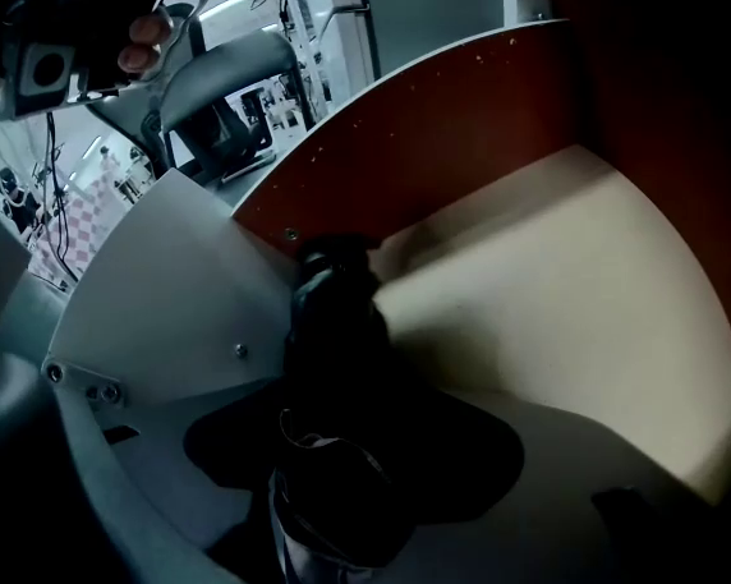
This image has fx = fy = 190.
What's the distance from my viewpoint to the spot at pixel [487, 339]? I need it in meters. A rough figure will do. Tell me briefly.
I'd say 0.09 meters.
What's the distance from my viewpoint to the spot at pixel [488, 340]? I need it in meters. A rough figure will do. Tell me briefly.
I'd say 0.09 meters.
What's the distance from my viewpoint to the spot at pixel [514, 329]? I need it in meters. A rough figure will do. Tell me briefly.
I'd say 0.08 meters.
What's the distance from my viewpoint to the spot at pixel [522, 180]? I need it in meters. A rough figure will do. Tell me briefly.
I'd say 0.10 meters.
What's the distance from my viewpoint to the spot at pixel [246, 137]? I need it in meters. A rough figure will do. Tell me briefly.
I'd say 0.50 meters.
What's the distance from my viewpoint to the spot at pixel [243, 169]? I need it in meters. A rough figure will do. Tell me briefly.
I'd say 0.39 meters.
